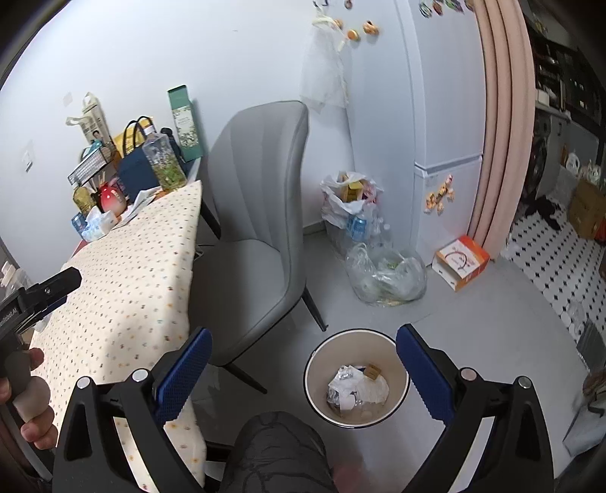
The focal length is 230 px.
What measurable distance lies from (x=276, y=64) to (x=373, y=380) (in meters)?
1.300

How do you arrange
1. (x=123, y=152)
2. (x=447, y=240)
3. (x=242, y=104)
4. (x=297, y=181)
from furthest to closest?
(x=447, y=240)
(x=242, y=104)
(x=123, y=152)
(x=297, y=181)

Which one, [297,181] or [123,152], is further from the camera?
[123,152]

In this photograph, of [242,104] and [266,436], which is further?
[242,104]

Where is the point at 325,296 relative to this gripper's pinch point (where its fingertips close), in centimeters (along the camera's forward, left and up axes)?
(100.9, -11.2, -14.2)

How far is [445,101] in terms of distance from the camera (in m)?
0.545

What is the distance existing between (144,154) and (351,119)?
0.923 m

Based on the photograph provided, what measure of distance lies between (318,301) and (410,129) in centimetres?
86.1

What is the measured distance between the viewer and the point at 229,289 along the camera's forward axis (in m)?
0.695

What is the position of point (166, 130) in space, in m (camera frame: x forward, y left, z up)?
(0.738, 0.571, 0.542)

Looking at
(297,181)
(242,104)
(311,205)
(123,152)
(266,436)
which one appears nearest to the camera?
(266,436)

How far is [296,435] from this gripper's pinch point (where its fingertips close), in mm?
325

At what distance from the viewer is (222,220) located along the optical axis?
84.2cm

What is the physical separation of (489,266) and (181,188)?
1.483 metres

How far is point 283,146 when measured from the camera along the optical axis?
45.9cm

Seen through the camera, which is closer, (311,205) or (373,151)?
(373,151)

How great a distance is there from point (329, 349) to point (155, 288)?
427mm

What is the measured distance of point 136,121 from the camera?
56.1 cm

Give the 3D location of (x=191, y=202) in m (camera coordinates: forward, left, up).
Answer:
(0.529, 0.281, 0.146)

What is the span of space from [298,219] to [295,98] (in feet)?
2.531

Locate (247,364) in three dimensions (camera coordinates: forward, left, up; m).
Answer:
(0.957, 0.249, -0.469)

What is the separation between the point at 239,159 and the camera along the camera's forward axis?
27.15 inches

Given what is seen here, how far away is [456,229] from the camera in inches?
39.55

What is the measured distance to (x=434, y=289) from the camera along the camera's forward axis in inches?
39.82

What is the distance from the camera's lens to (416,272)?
0.823m

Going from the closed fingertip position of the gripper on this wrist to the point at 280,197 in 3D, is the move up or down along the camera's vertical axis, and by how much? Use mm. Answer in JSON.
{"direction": "up", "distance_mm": 169}

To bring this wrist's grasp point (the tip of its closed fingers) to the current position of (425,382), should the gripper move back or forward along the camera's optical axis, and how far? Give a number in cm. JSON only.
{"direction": "back", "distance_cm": 5.4}
